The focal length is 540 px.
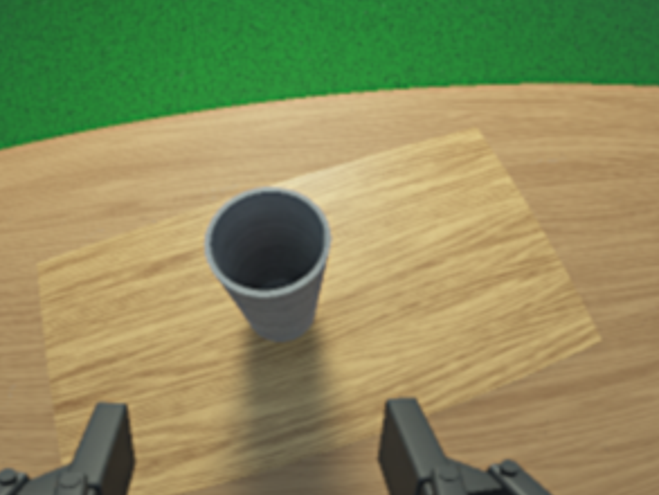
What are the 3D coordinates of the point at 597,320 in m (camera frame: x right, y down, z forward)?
(0.197, 0.049, 0.358)

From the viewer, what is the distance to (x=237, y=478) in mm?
304

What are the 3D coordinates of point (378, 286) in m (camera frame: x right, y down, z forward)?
(0.034, 0.027, 0.370)

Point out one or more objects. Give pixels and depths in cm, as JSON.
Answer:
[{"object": "cup", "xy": [271, 257], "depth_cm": 34.7}]

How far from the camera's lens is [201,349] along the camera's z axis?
0.346 meters

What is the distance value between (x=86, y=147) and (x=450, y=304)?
1.102 ft

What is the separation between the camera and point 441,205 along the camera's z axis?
1.325 feet

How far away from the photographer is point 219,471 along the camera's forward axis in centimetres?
30.6

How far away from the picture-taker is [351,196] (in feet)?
1.338

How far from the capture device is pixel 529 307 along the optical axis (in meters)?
0.362

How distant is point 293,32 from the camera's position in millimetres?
1465

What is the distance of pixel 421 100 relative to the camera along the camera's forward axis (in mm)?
462
